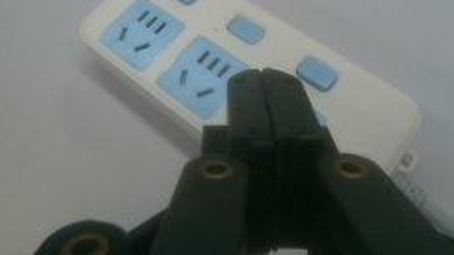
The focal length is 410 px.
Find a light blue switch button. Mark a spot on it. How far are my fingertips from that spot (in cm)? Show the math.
Where the fingertips would meet: pixel (256, 98), depth: about 11.2 cm
Light blue switch button: pixel (317, 72), depth: about 19.0 cm
Forward = object depth - fingertip depth = 19.0 - 11.2 = 7.8 cm
Right of the fingertips: about 3.5 cm
Down from the fingertips: about -0.8 cm
Straight-line distance = sqrt(forward^2 + right^2 + down^2) = sqrt(7.8^2 + 3.5^2 + (-0.8)^2) = 8.6 cm
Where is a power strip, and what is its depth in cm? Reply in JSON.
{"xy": [177, 32], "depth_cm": 20.8}
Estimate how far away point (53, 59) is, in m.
0.239
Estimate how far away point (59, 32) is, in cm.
24.9
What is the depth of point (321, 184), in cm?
7.1
